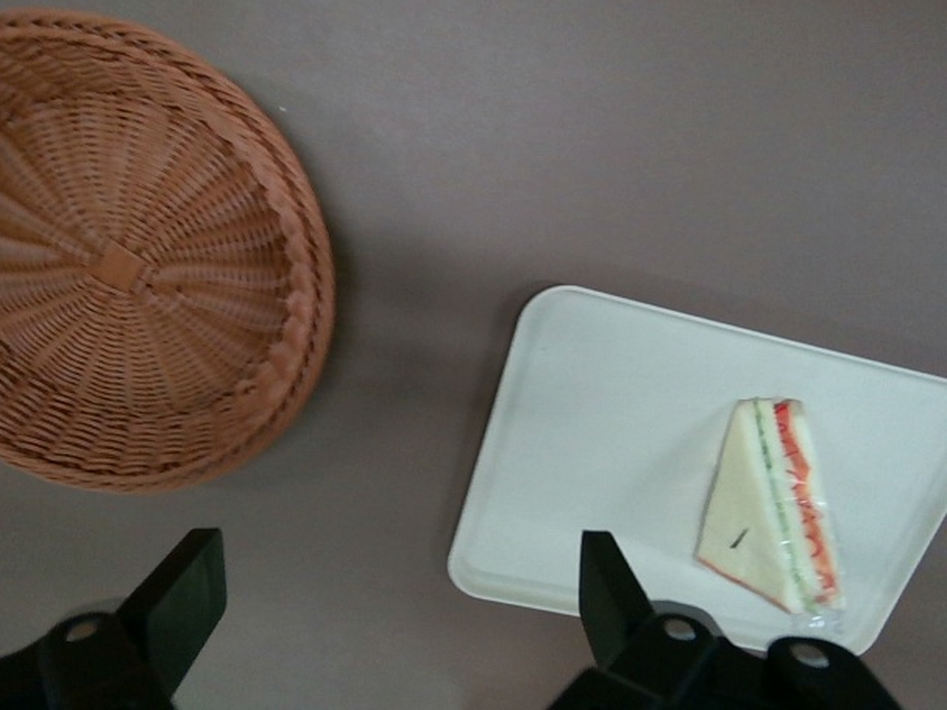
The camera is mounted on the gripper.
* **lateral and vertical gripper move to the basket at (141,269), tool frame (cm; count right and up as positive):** (-19.5, 6.1)
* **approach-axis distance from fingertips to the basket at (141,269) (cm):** 25.5
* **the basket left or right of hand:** left
